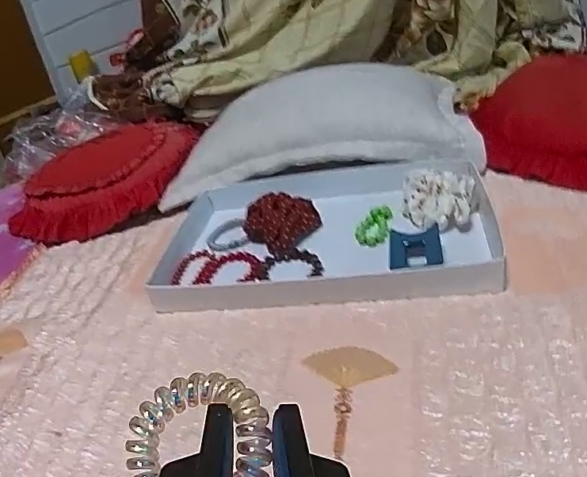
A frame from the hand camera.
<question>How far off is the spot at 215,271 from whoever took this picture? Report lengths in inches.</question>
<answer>20.1 in</answer>
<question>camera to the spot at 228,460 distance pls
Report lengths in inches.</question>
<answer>3.7 in</answer>
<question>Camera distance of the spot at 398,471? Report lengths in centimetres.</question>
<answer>27.2 cm</answer>
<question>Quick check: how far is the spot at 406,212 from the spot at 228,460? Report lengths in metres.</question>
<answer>0.444 m</answer>
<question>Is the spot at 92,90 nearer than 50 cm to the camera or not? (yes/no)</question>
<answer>no</answer>
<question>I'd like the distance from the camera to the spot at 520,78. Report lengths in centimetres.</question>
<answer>64.5 cm</answer>
